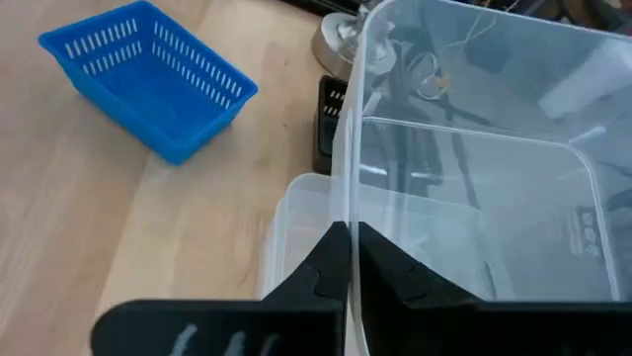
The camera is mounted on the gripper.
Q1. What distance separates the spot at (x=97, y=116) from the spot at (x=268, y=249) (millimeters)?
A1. 206 mm

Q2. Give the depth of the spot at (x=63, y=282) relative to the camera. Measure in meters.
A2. 0.230 m

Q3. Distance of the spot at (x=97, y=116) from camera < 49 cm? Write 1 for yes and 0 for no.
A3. 1

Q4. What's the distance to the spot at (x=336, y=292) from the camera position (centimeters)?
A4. 6.0 cm

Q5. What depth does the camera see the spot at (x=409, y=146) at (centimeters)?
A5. 21.5 cm

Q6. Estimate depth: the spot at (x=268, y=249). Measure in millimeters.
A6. 301 mm

